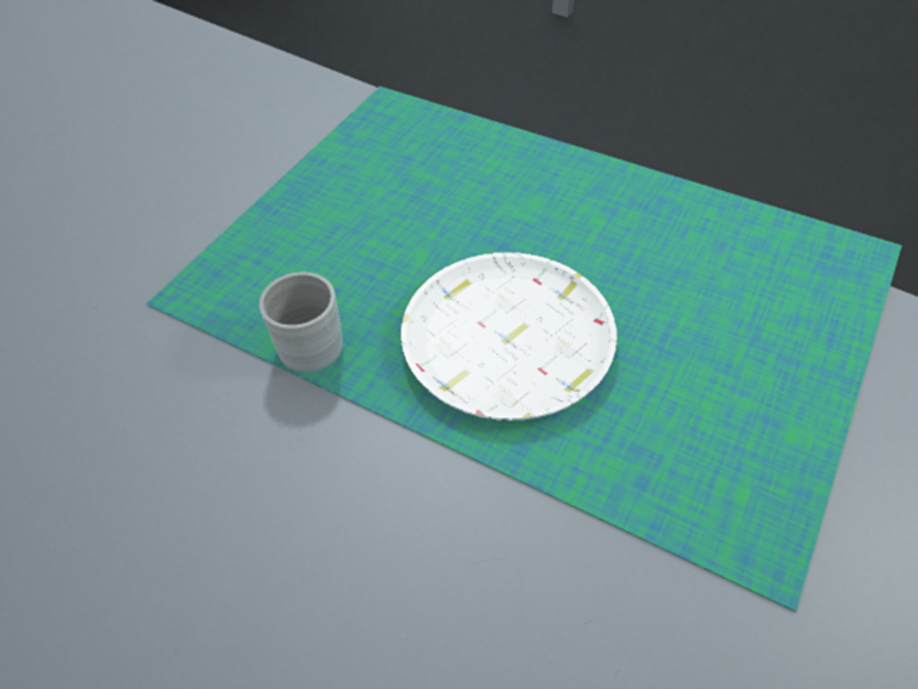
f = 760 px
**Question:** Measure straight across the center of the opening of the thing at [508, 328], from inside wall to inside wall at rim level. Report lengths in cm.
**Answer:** About 14.3cm

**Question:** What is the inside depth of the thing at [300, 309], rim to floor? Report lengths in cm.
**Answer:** About 4.5cm

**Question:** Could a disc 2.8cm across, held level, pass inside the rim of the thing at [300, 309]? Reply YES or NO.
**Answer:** YES

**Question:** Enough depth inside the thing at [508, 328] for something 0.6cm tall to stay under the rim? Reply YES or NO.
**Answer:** YES

